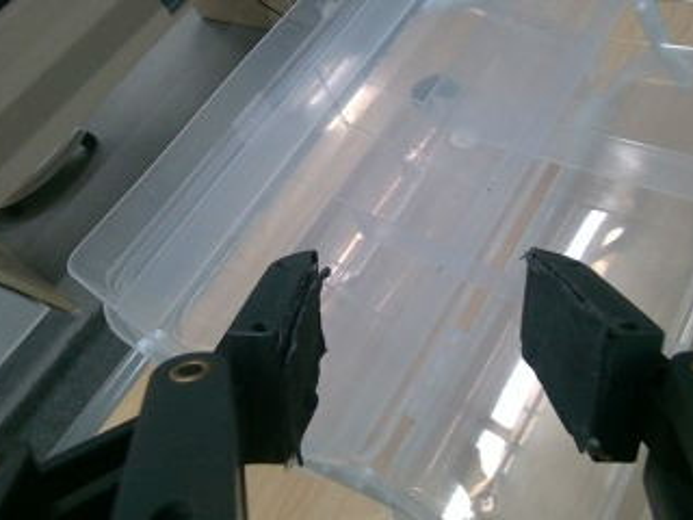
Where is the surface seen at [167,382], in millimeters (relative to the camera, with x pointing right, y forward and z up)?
(-25, 67, -17)

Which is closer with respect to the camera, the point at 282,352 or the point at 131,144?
the point at 282,352

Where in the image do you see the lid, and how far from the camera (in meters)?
[436,163], 0.422 meters

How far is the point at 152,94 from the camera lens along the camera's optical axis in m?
1.744

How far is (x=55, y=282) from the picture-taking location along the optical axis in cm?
143.4

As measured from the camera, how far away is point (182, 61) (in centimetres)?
178.2

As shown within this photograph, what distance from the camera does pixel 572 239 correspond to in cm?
34.3

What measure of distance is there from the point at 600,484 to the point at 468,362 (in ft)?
0.349

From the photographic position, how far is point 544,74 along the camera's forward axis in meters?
0.426

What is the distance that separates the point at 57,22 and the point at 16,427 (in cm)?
99.2

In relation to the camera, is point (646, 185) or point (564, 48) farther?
point (564, 48)

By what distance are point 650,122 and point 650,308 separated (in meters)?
0.164

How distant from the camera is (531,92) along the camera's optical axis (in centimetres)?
42.1

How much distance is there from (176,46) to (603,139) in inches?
73.34

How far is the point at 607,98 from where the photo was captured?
39.0cm

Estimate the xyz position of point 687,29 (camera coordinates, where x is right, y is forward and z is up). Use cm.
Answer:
(30.3, 39.5, 20.5)

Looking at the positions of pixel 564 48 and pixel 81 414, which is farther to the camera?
pixel 81 414

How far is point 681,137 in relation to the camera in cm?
35.0
